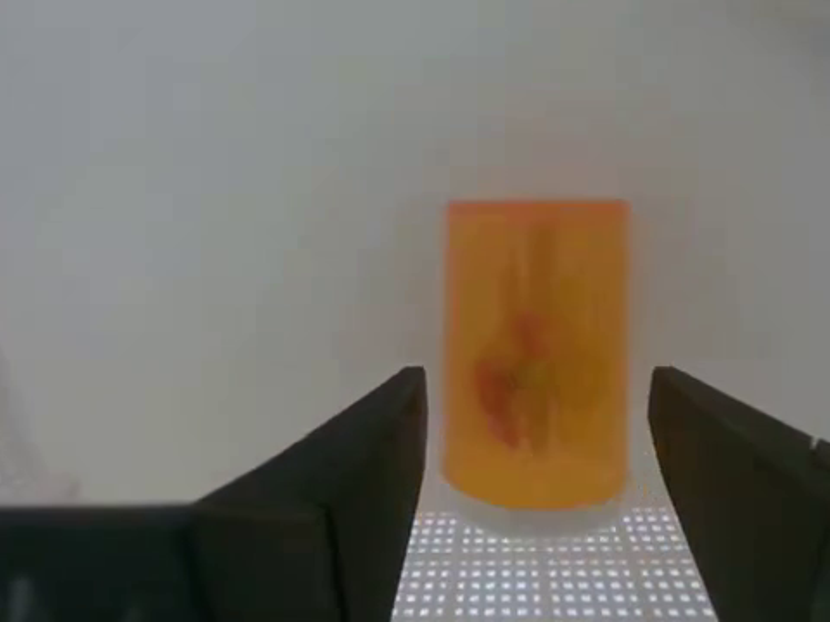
Question: Is the orange bottle located at (540, 351) inside 2 cm of the manipulator's finger tips? Write 1 for yes and 0 for no.
Answer: 0

